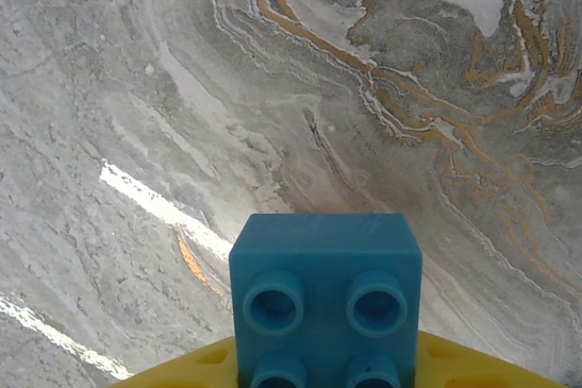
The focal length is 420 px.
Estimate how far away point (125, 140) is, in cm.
12.1
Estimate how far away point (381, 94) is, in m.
0.115
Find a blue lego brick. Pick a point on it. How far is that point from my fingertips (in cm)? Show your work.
Where the fingertips would meet: at (324, 355), depth ≈ 9.3 cm
Blue lego brick: at (326, 283), depth ≈ 7.2 cm
Forward = object depth - fingertip depth = 7.2 - 9.3 = -2.1 cm
Right of the fingertips ≈ 0.0 cm
Down from the fingertips ≈ -2.1 cm
Straight-line distance = √(forward² + right² + down²) = √((-2.1)² + 0.0² + (-2.1)²) = 3.0 cm
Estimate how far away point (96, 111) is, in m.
0.119
